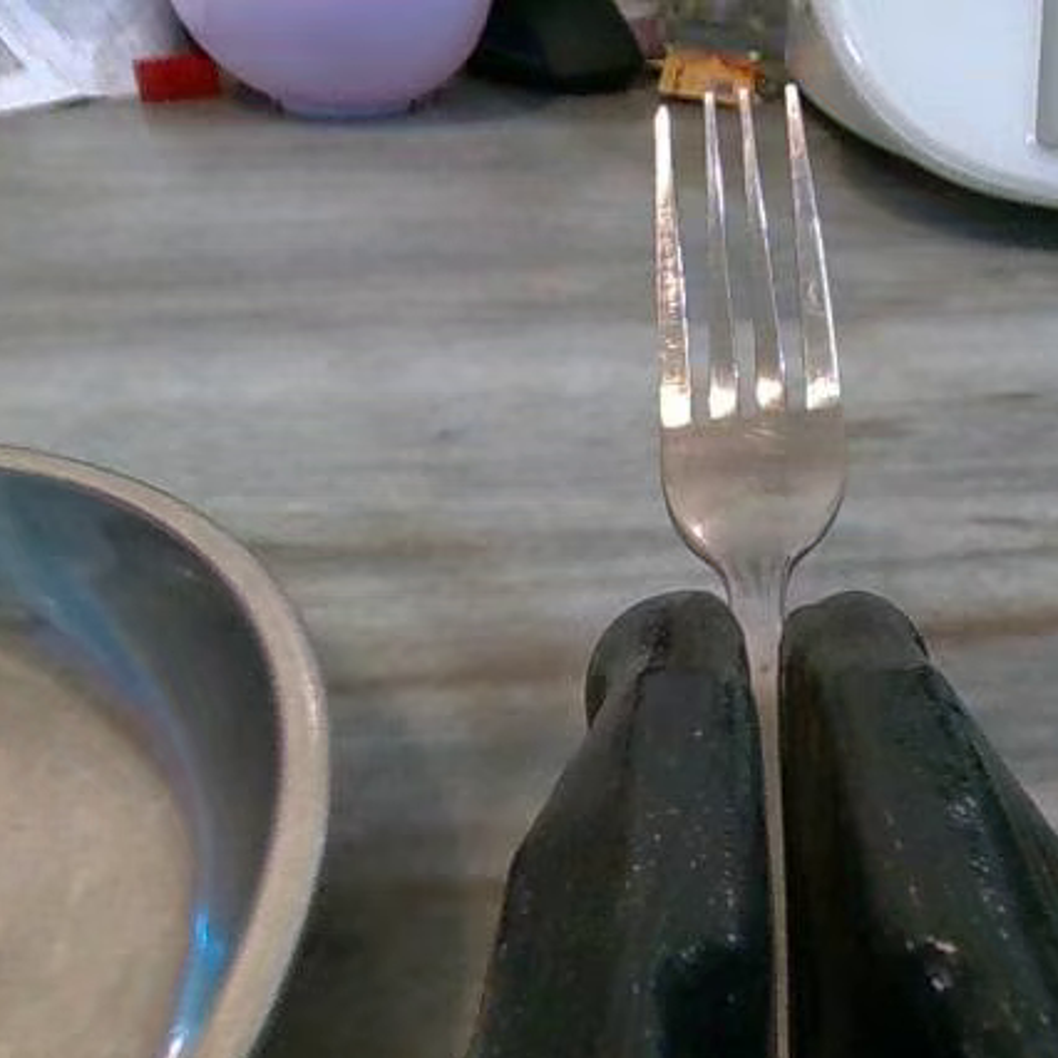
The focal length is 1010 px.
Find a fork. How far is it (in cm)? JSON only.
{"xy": [753, 448], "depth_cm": 12.9}
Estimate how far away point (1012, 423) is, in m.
0.239
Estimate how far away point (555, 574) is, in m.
0.182
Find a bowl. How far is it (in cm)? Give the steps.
Position in the image: (324, 55)
Edge pixels: (214, 58), (468, 58)
Size in pixels = 468 - 214 = 254 px
Actual size ≈ 10.1 cm
Depth = focal length · actual size / size in pixels = 1010 · 10.1 / 254 = 40.2 cm
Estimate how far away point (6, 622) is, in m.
0.145
